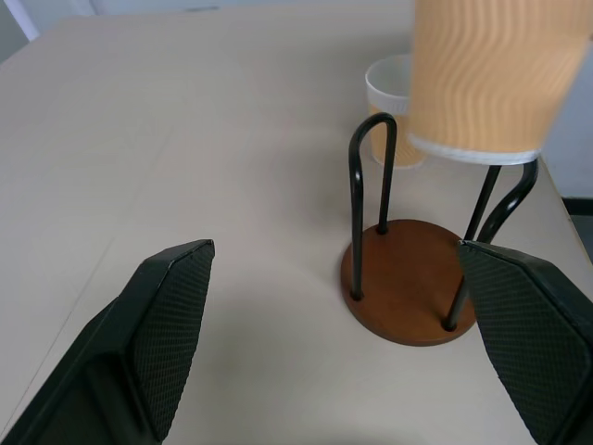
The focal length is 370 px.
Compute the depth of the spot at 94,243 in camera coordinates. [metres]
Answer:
0.339m
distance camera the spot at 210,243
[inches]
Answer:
4.0in
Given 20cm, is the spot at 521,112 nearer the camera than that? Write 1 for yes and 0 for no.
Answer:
1
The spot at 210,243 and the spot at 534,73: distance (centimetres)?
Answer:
13.9cm
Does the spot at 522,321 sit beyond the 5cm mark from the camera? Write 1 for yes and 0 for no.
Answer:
1
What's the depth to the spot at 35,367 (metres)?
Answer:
0.270m
